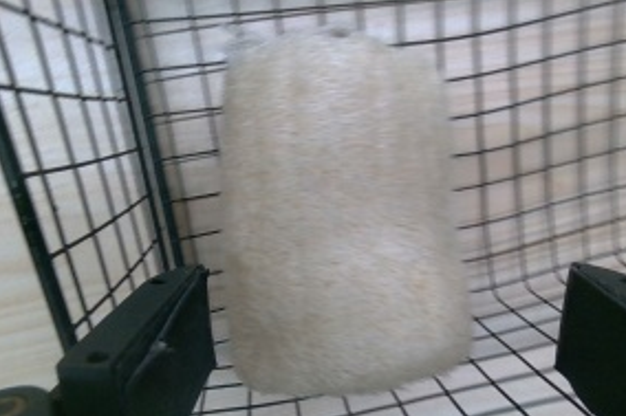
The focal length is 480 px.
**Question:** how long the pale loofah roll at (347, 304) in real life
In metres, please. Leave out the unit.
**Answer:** 0.076

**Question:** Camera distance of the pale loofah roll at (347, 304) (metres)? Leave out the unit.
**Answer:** 0.102

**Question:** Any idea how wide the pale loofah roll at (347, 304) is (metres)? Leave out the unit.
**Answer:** 0.051

